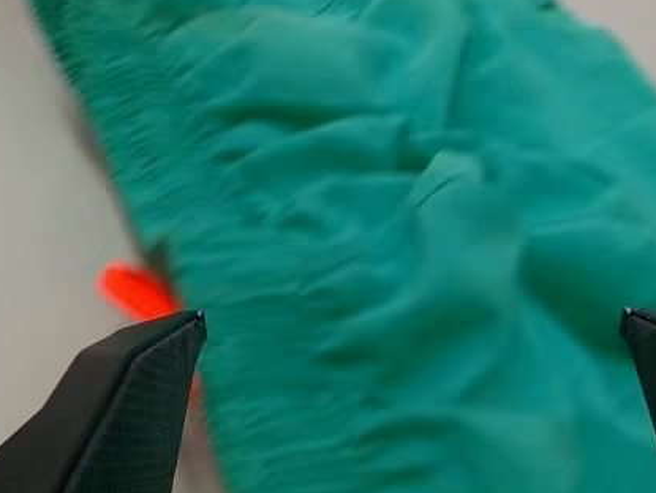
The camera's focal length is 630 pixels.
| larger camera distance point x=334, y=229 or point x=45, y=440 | point x=334, y=229 |
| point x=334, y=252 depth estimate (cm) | 14.3 |
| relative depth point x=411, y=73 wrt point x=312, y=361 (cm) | 10.2 |
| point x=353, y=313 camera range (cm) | 12.9 |
